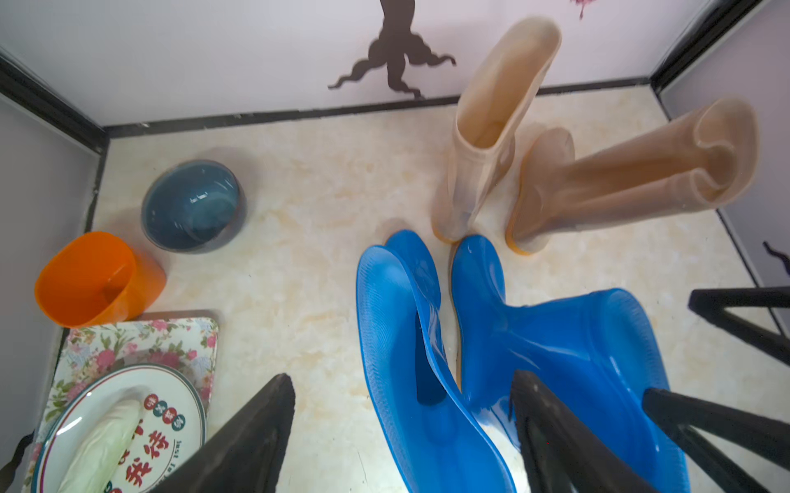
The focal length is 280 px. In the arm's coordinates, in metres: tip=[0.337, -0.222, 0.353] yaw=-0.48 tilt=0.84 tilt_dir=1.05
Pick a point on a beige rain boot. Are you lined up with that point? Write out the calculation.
Beige rain boot: pixel (528, 48)
Where the gripper would land if lowered vertically: (388, 359)
Offset right in the image ≈ 0.131 m
Offset up in the image ≈ 0.268 m
Image right, in the arm's axes = (cos(yaw), sin(yaw)) = (cos(-0.48), sin(-0.48)) = (0.887, -0.462)
Image up, in the arm's axes = (-sin(yaw), cos(yaw)) = (0.462, 0.887)
Move = offset right * image right + offset up * image up = 0.131 * (0.887, -0.462) + 0.268 * (0.462, 0.887) = (0.240, 0.177) m
Target = tip + move = (0.337, -0.222) + (0.240, 0.177) = (0.577, -0.045) m
Distance to move = sqrt(0.240^2 + 0.177^2) = 0.298 m
Lined up (within 0.02 m)? 0.298 >= 0.02, so no
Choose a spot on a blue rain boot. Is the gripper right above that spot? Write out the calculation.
Blue rain boot: pixel (582, 339)
Where the gripper would land if lowered vertically: (388, 359)
Offset right in the image ≈ 0.135 m
Offset up in the image ≈ 0.018 m
Image right, in the arm's axes = (cos(yaw), sin(yaw)) = (cos(-0.48), sin(-0.48)) = (0.887, -0.462)
Image up, in the arm's axes = (-sin(yaw), cos(yaw)) = (0.462, 0.887)
Move = offset right * image right + offset up * image up = 0.135 * (0.887, -0.462) + 0.018 * (0.462, 0.887) = (0.128, -0.046) m
Target = tip + move = (0.337, -0.222) + (0.128, -0.046) = (0.465, -0.268) m
Distance to move = sqrt(0.128^2 + (-0.046)^2) = 0.136 m
Lined up (within 0.02 m)? 0.136 >= 0.02, so no
